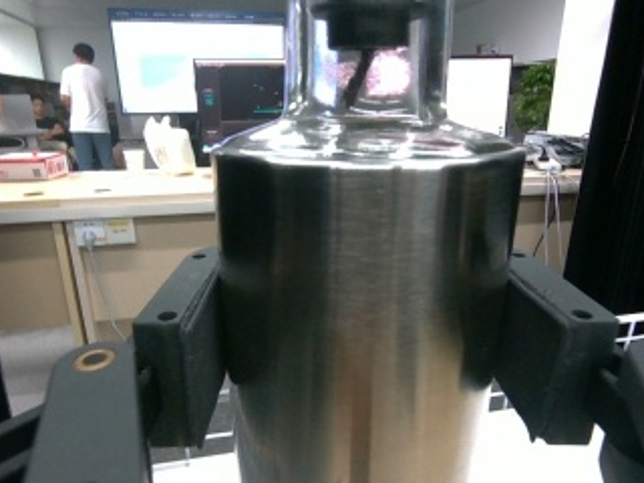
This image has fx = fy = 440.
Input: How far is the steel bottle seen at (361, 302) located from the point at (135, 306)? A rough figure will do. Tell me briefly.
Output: Straight line: 58 inches.
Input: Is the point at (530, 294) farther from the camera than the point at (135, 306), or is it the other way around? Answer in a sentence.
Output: The point at (135, 306) is further away.
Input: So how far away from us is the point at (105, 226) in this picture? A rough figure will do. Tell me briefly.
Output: Looks like 50 inches.
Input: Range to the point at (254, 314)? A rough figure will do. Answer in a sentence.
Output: The depth is 3 inches.
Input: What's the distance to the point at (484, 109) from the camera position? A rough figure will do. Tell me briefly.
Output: Around 66 inches.
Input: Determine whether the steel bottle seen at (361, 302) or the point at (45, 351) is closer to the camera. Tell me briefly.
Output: The steel bottle seen at (361, 302).
